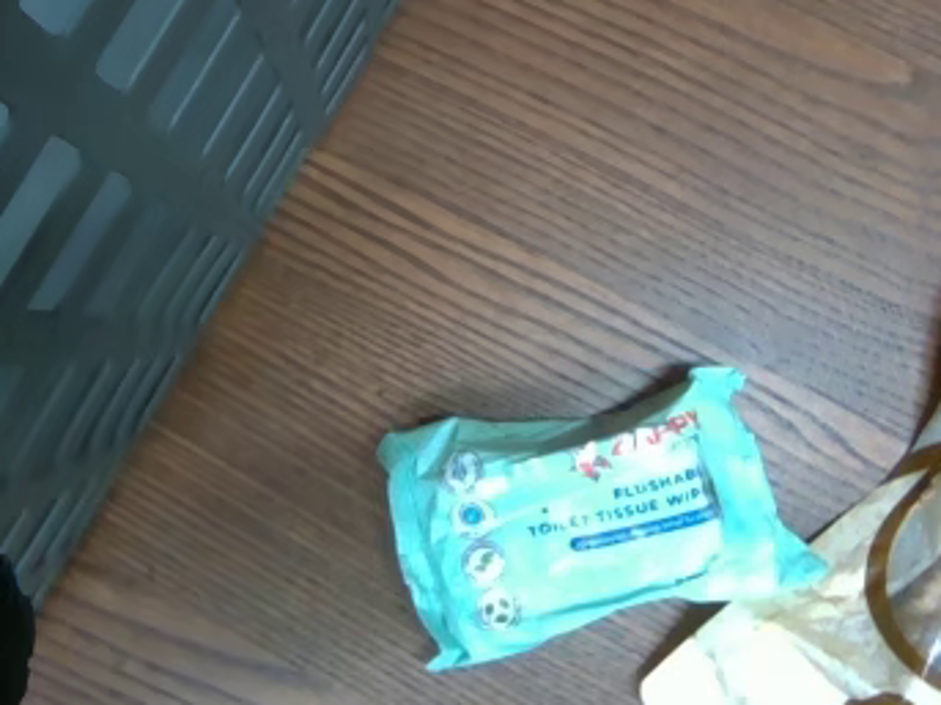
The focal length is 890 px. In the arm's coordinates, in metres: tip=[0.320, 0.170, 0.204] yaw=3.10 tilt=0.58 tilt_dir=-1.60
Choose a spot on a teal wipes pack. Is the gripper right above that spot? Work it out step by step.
Teal wipes pack: at (585, 503)
Spot straight below the gripper: (464, 477)
Gap right in the image: about 0.037 m
Gap up in the image: about -0.007 m
Image right, in the arm's axes = (cos(yaw), sin(yaw)) = (cos(3.10), sin(3.10)) = (-0.999, 0.042)
Image up, in the arm's axes = (-sin(yaw), cos(yaw)) = (-0.042, -0.999)
Move = gap right * image right + gap up * image up = 0.037 * (-0.999, 0.042) + (-0.007) * (-0.042, -0.999) = (-0.037, 0.009) m
Target = tip + move = (0.320, 0.170) + (-0.037, 0.009) = (0.283, 0.179) m
Distance to move = sqrt((-0.037)^2 + 0.009^2) = 0.038 m
Lined up (within 0.02 m)? 0.038 >= 0.02, so no
